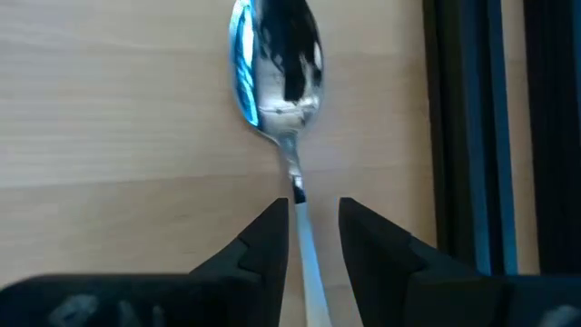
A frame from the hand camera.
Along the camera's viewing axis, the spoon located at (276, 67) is 4.5 inches out.
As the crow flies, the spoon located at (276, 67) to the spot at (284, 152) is 1.3 inches.
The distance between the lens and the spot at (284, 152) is 4.7 inches.
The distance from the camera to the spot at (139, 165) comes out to 4.3 inches.
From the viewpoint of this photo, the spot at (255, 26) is 4.4 inches away.
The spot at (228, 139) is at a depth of 4.6 inches.
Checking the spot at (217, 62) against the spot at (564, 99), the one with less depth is the spot at (217, 62).
